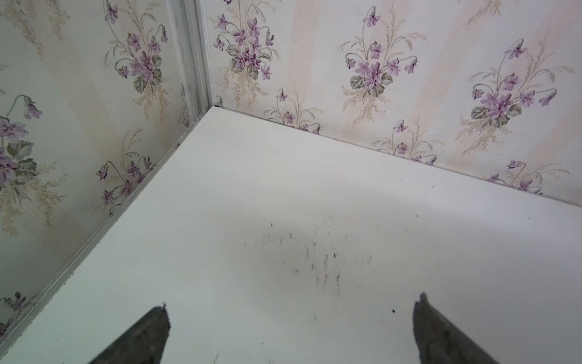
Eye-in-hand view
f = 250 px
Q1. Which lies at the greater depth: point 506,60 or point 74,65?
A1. point 506,60

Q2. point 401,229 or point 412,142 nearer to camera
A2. point 401,229

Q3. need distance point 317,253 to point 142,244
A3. 22.2 centimeters

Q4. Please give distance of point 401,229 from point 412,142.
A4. 18.9 centimeters

